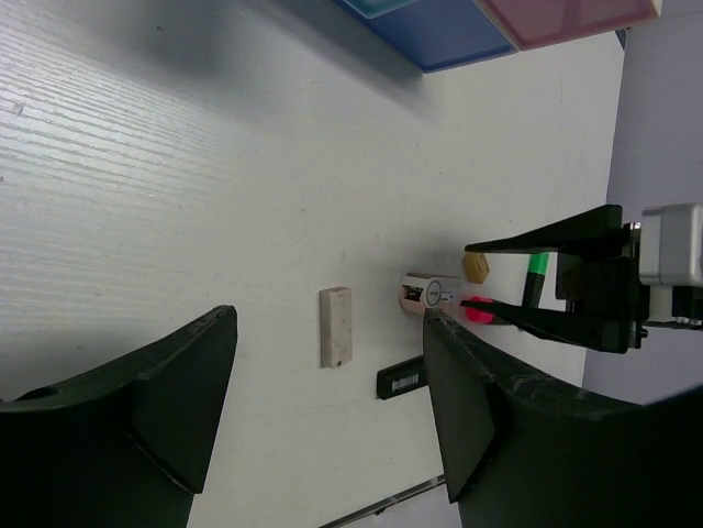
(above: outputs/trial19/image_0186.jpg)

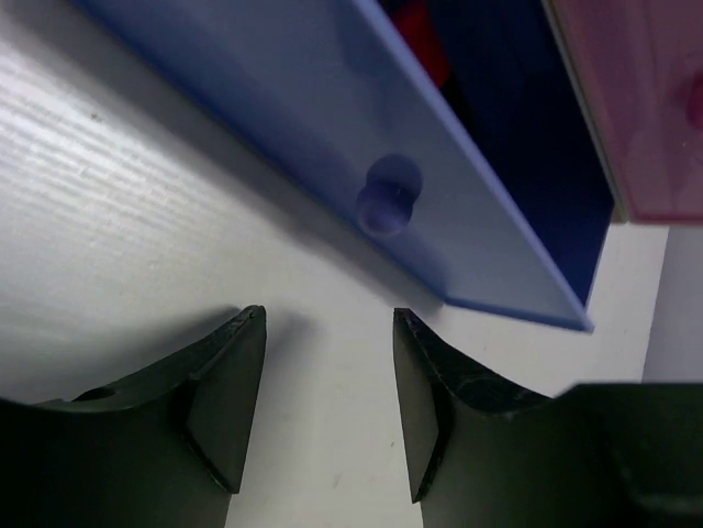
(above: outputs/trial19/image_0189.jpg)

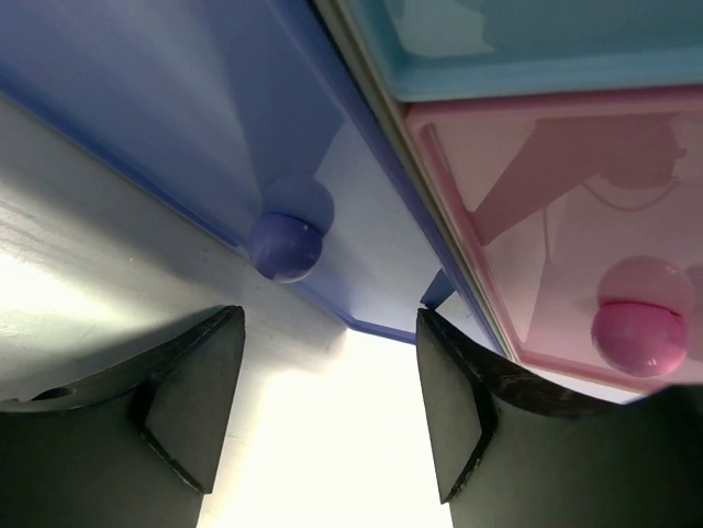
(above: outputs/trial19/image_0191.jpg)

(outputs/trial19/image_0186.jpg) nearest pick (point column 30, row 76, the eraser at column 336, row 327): Point column 30, row 76.
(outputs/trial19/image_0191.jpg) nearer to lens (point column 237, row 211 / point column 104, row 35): Point column 104, row 35.
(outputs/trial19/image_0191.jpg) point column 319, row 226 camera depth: 4in.
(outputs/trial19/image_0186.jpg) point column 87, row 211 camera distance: 8in.
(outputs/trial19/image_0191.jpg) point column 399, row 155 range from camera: 3in.
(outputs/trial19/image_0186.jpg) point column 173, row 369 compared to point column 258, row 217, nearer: Point column 173, row 369.
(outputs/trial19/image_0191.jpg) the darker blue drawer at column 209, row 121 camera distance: 3in.
